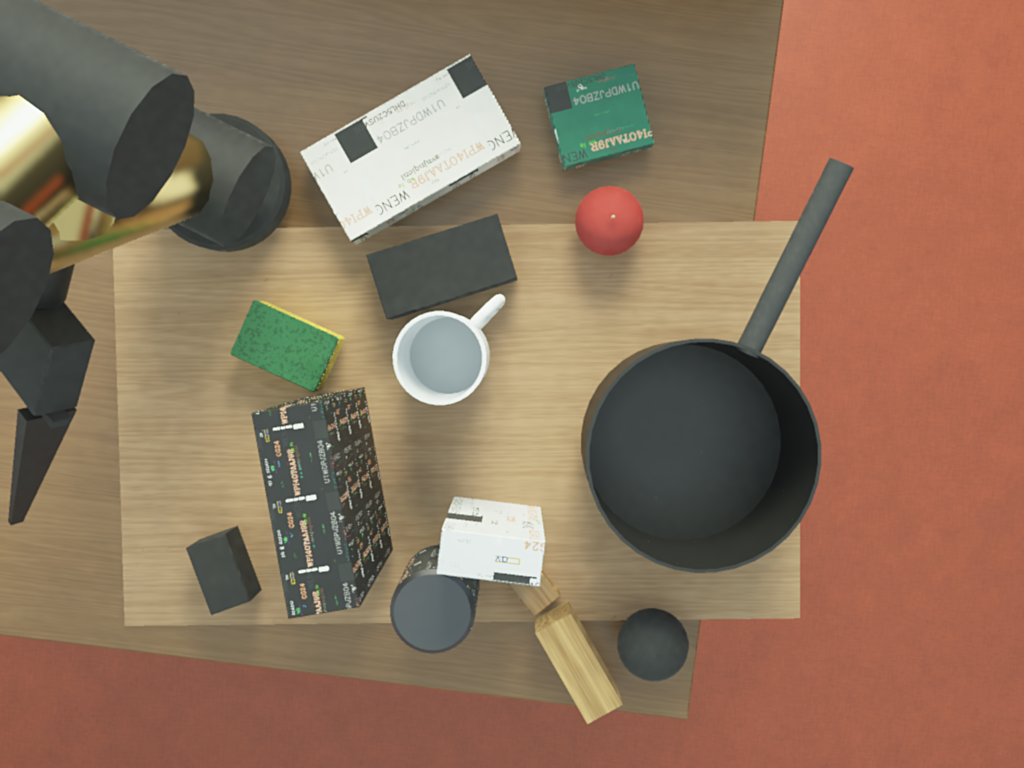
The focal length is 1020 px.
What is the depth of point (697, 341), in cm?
85.6
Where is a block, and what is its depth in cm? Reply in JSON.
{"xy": [577, 662], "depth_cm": 93.8}
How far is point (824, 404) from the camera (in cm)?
158.4
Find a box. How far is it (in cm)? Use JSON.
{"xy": [598, 117], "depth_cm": 93.5}
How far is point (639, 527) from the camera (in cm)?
97.5
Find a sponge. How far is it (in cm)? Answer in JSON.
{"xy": [287, 346], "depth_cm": 93.5}
